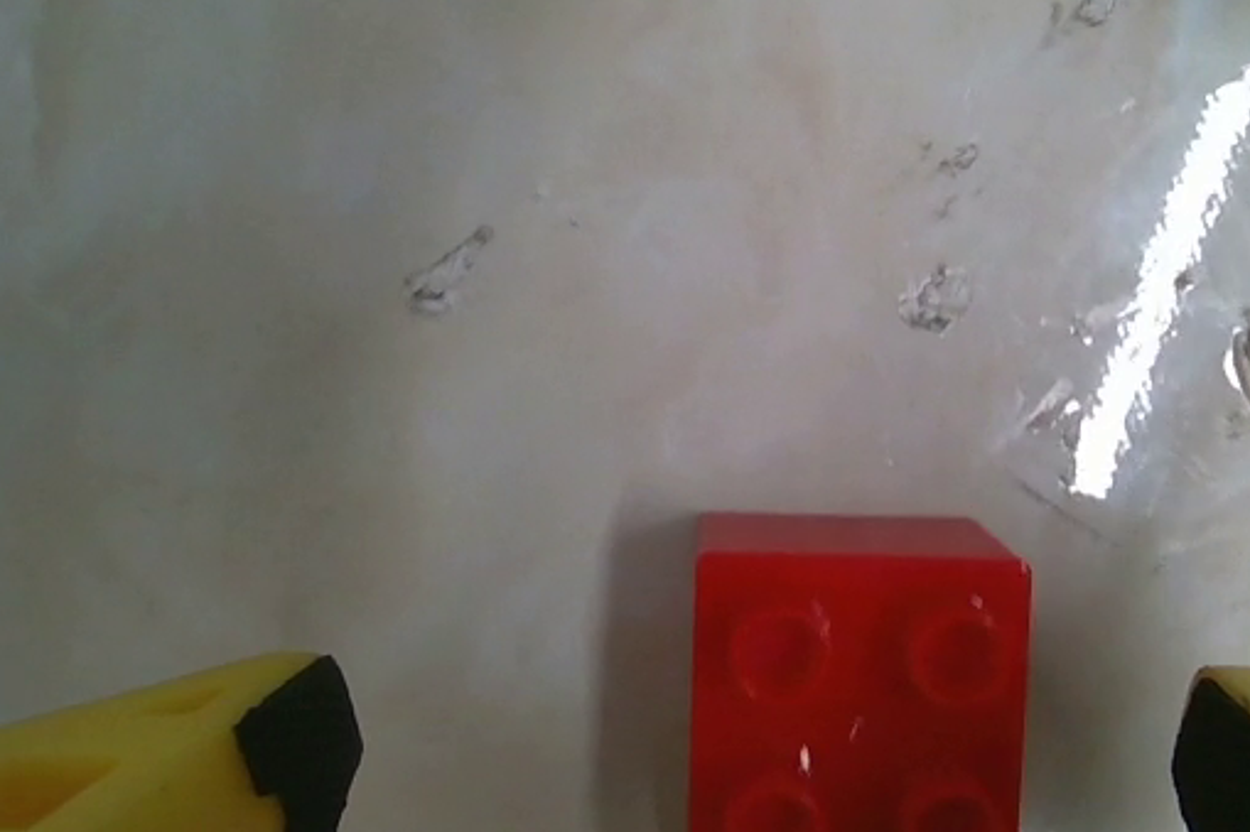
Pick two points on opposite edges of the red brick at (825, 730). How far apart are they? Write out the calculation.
True size ≈ 3.1 cm
Edges: (691, 727), (1023, 736)
Size in the image = √((1023 - 691)² + (736 - 727)²) = 332 px
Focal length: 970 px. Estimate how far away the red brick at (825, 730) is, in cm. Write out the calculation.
Distance from the camera = focal length × true size / size in the image = 970 × 3.1 / 332 = 9.1 cm
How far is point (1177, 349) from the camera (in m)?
0.11
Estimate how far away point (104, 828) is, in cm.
6.1
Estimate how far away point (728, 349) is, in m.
0.11
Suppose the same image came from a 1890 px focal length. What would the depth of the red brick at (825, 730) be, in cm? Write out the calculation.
Distance from the camera = focal length × true size / size in the image = 1890 × 3.1 / 332 = 17.6 cm
